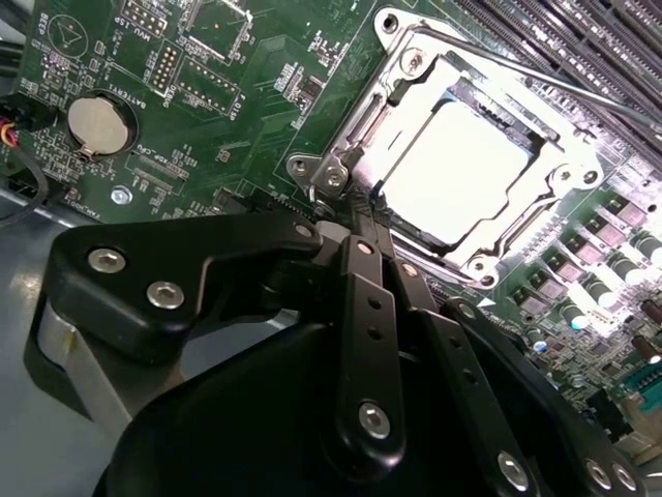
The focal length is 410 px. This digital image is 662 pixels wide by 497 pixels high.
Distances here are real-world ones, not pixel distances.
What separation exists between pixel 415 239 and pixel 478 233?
0.024m

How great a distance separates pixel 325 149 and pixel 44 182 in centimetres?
9.8

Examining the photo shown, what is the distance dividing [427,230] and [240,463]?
0.116 m

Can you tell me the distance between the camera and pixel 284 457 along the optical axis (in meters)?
0.061

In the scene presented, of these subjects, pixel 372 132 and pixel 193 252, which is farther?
pixel 372 132

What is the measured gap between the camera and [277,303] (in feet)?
0.354

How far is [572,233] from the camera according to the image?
16.5cm

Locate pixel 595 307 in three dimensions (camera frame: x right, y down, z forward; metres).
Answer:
(0.119, 0.027, 0.182)

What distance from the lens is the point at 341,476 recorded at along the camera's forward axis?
2.41 inches

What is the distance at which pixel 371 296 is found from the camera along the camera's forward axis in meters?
0.094

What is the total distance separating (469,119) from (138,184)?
12.2 cm

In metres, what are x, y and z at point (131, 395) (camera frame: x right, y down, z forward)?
(-0.031, 0.024, 0.065)

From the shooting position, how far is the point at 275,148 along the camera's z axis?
148mm

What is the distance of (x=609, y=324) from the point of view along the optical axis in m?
0.189

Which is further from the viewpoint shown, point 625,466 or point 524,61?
point 524,61

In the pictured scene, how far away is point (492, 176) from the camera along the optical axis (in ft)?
0.478

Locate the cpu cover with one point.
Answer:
(564, 171)

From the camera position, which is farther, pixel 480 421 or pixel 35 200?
pixel 35 200
